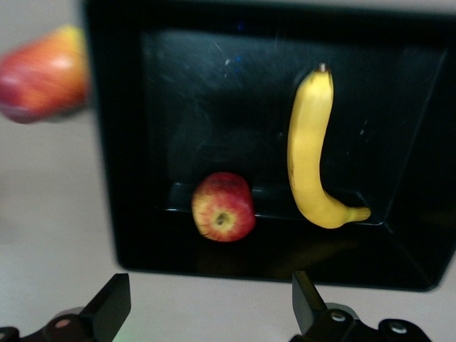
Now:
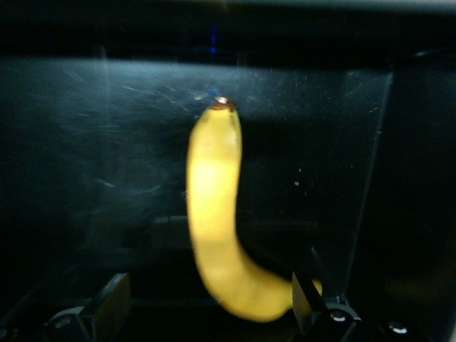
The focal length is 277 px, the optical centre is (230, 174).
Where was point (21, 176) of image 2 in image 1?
[167, 118]
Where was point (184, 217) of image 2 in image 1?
[277, 153]
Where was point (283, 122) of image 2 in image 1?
[359, 85]
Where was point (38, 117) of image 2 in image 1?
[186, 76]
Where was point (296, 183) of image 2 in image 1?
[361, 132]
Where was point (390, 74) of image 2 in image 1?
[446, 50]
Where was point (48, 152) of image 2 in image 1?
[189, 101]
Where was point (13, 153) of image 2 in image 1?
[165, 101]
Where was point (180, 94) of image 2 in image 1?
[287, 62]
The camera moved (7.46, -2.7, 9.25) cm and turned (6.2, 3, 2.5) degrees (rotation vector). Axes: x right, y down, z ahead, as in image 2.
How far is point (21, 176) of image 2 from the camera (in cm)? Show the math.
Same point in image 1: (167, 118)
Lens distortion: small
Without the rotation = (167, 118) rotated by (-6.2, -3, -2.5) degrees = (151, 151)
Disparity in x = 151 - 21 = 130 px
Pixels from centre = 151 - 230 = -79 px
Depth = (focal length * move right - pixels from centre * move ahead) / disparity = (277 * 7.46 - (-79) * 9.25) / 130 = (2066.42 - (-730.75)) / 130 = 2797.17 / 130 = 21.5 cm
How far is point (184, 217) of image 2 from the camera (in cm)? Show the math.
Same point in image 1: (277, 153)
Lens distortion: small
Without the rotation = (277, 153) rotated by (-6.2, -3, -2.5) degrees = (262, 181)
Disparity in x = 262 - 184 = 78 px
Pixels from centre = 262 - 230 = 32 px
Depth = (focal length * move right - pixels from centre * move ahead) / disparity = (277 * 7.46 - 32 * 9.25) / 78 = (2066.42 - 296) / 78 = 1770.42 / 78 = 22.7 cm
